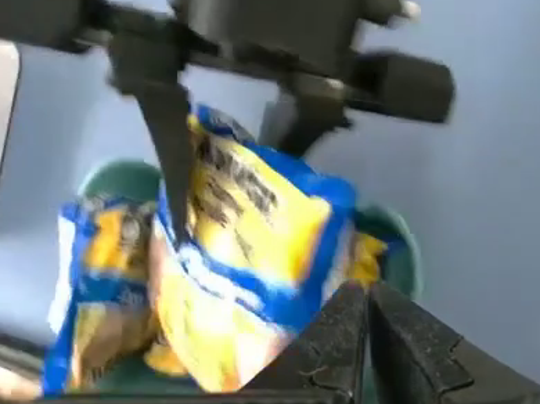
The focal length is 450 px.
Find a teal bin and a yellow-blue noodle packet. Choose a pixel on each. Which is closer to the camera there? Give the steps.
Teal bin: pixel (125, 177), depth ≈ 26.9 cm
Yellow-blue noodle packet: pixel (110, 327), depth ≈ 23.7 cm
Compare the depths: 23.7 < 26.9
Answer: yellow-blue noodle packet
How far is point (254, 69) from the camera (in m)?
0.193
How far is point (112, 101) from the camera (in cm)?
34.4
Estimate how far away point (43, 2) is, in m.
0.142
